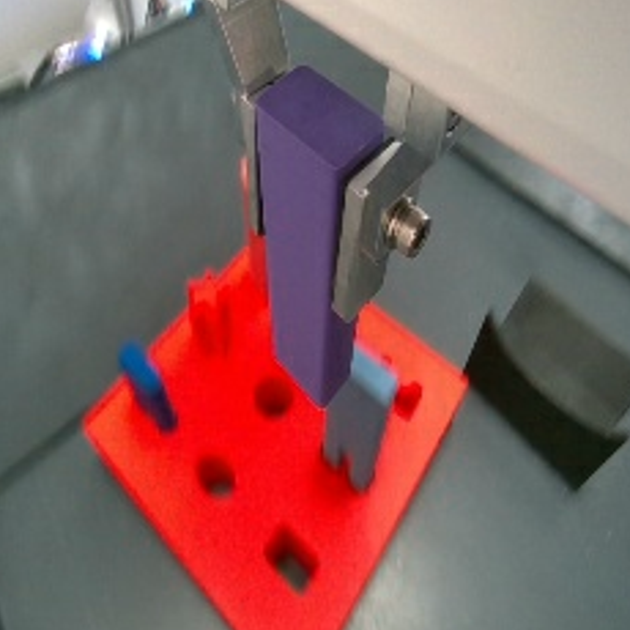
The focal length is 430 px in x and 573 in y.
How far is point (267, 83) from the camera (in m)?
0.136
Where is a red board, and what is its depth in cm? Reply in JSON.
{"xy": [242, 491], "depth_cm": 32.3}
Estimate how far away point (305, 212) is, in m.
0.130
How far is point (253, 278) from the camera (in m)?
0.405
